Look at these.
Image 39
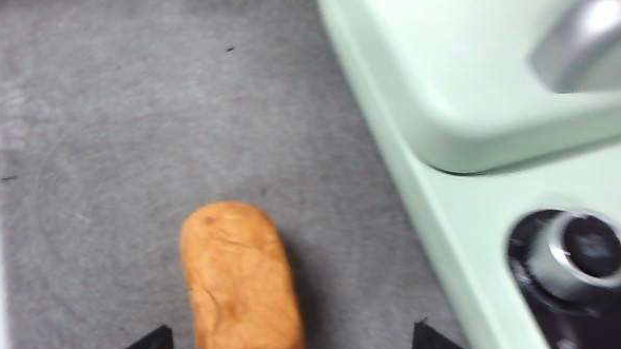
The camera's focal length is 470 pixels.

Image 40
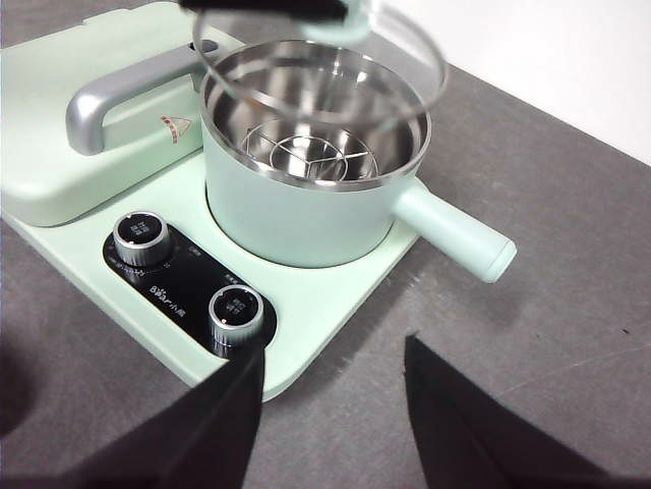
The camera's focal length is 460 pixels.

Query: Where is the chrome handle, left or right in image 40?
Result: left
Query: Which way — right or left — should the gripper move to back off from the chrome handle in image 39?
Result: left
